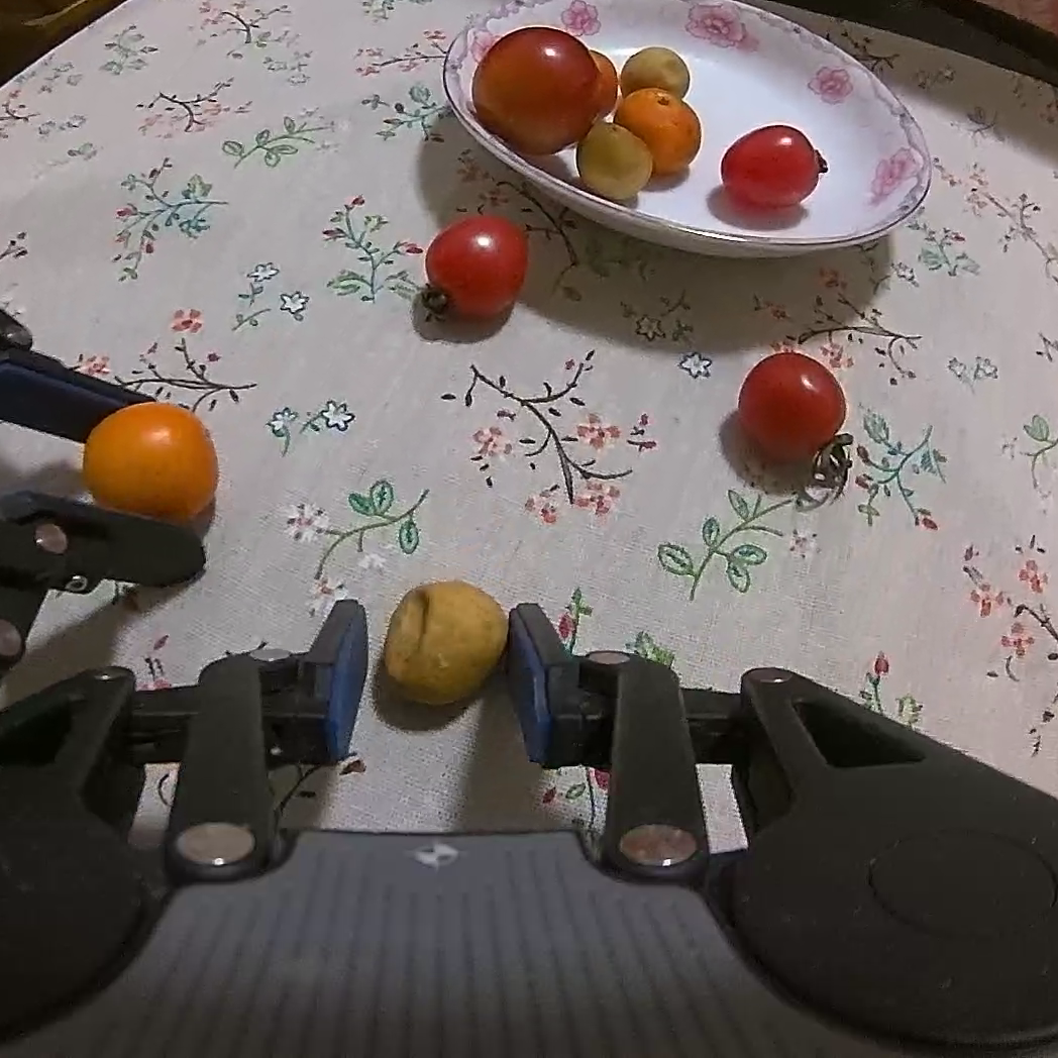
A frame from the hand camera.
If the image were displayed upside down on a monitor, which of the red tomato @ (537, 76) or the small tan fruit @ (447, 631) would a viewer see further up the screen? the small tan fruit
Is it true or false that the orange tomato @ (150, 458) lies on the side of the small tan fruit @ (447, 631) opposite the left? false
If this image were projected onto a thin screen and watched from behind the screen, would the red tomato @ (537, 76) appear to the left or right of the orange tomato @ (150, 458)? left
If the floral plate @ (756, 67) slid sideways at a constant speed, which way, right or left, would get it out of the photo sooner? right
